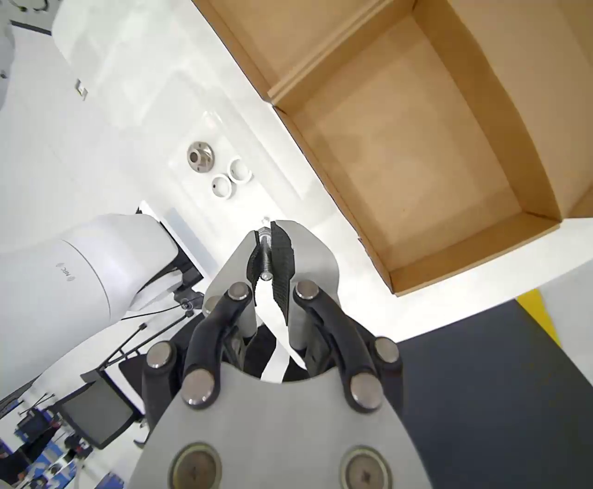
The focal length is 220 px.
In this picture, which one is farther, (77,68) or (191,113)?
(77,68)

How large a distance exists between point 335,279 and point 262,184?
324 millimetres

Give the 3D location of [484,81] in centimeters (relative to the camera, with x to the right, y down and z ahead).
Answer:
(22.3, -17.1, 22.8)

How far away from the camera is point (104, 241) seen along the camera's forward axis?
436 millimetres

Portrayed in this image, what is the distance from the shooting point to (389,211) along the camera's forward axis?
0.342 metres

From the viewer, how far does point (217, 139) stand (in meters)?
0.398

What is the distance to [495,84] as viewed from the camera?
21.6cm

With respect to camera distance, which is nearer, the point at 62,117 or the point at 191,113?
the point at 191,113

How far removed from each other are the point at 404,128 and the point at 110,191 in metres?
1.752

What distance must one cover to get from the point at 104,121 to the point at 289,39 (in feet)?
4.936

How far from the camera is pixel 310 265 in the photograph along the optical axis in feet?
0.329

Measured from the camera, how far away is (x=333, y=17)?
288mm

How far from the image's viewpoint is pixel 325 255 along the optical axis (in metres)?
0.104

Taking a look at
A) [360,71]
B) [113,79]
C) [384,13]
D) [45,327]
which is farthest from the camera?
[113,79]

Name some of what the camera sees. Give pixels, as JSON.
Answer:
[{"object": "small threaded metal bolt", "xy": [264, 257]}]

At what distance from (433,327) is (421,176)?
261 mm

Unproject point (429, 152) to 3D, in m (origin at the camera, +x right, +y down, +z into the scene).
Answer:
(0.200, -0.115, 0.303)

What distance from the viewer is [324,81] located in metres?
0.311
